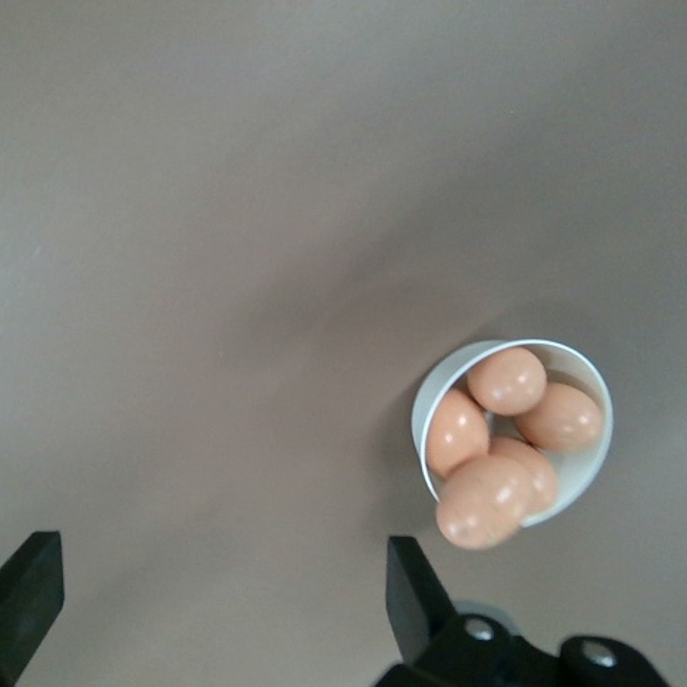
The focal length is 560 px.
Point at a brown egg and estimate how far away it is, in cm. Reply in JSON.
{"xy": [457, 432], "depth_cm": 32.1}
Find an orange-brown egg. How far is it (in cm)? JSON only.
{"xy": [508, 447], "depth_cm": 33.7}
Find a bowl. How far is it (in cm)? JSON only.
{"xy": [566, 364], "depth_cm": 33.0}
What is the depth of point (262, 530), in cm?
36.7
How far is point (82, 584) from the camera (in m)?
0.360
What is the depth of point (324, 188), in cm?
31.7
